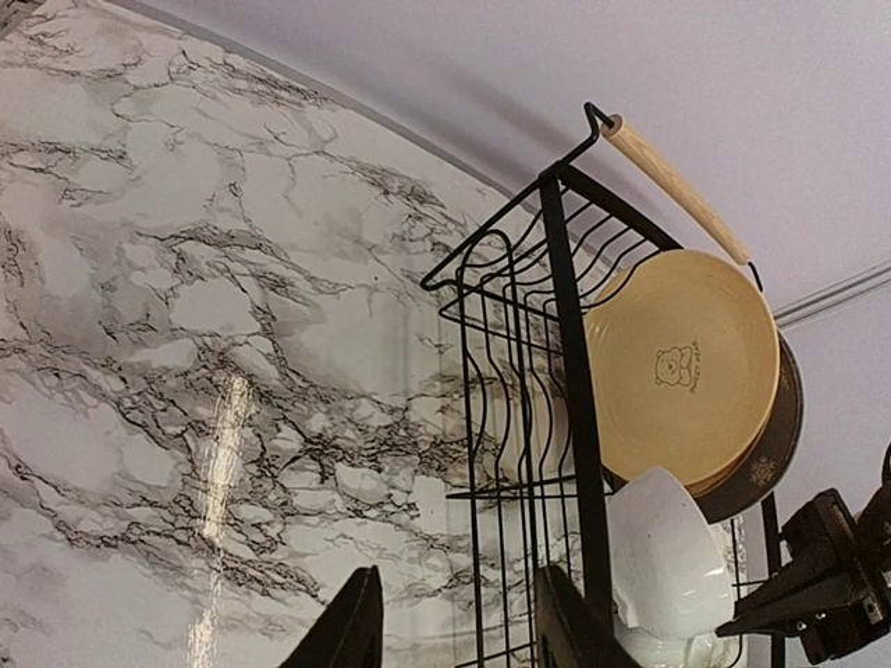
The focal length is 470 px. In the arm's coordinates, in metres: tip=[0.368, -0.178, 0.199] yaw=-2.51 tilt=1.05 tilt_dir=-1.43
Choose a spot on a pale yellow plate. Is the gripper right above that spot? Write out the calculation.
Pale yellow plate: at (682, 344)
Going straight down, the gripper lands at: (242, 557)
Error right in the image ≈ 0.285 m
Error up in the image ≈ 0.163 m
Image right, in the arm's axes = (cos(yaw), sin(yaw)) = (cos(-2.51), sin(-2.51)) = (-0.807, -0.590)
Image up, in the arm's axes = (-sin(yaw), cos(yaw)) = (0.590, -0.807)
Move = error right * image right + error up * image up = 0.285 * (-0.807, -0.590) + 0.163 * (0.590, -0.807) = (-0.134, -0.300) m
New position = tip + move = (0.368, -0.178) + (-0.134, -0.300) = (0.234, -0.478) m
Distance to move = sqrt((-0.134)^2 + (-0.300)^2) = 0.329 m
Lined up (within 0.02 m)? 0.329 >= 0.02, so no
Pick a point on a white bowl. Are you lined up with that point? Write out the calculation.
White bowl: at (673, 590)
Going straight down, the gripper lands at: (242, 557)
Error right in the image ≈ 0.166 m
Error up in the image ≈ -0.020 m
Image right, in the arm's axes = (cos(yaw), sin(yaw)) = (cos(-2.51), sin(-2.51)) = (-0.807, -0.590)
Image up, in the arm's axes = (-sin(yaw), cos(yaw)) = (0.590, -0.807)
Move = error right * image right + error up * image up = 0.166 * (-0.807, -0.590) + (-0.020) * (0.590, -0.807) = (-0.146, -0.082) m
New position = tip + move = (0.368, -0.178) + (-0.146, -0.082) = (0.222, -0.260) m
Distance to move = sqrt((-0.146)^2 + (-0.082)^2) = 0.167 m
Lined up (within 0.02 m)? 0.167 >= 0.02, so no
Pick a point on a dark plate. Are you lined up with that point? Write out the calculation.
Dark plate: at (762, 469)
Going straight down, the gripper lands at: (242, 557)
Error right in the image ≈ 0.342 m
Error up in the image ≈ 0.052 m
Image right, in the arm's axes = (cos(yaw), sin(yaw)) = (cos(-2.51), sin(-2.51)) = (-0.807, -0.590)
Image up, in the arm's axes = (-sin(yaw), cos(yaw)) = (0.590, -0.807)
Move = error right * image right + error up * image up = 0.342 * (-0.807, -0.590) + 0.052 * (0.590, -0.807) = (-0.245, -0.244) m
New position = tip + move = (0.368, -0.178) + (-0.245, -0.244) = (0.123, -0.422) m
Distance to move = sqrt((-0.245)^2 + (-0.244)^2) = 0.346 m
Lined up (within 0.02 m)? 0.346 >= 0.02, so no
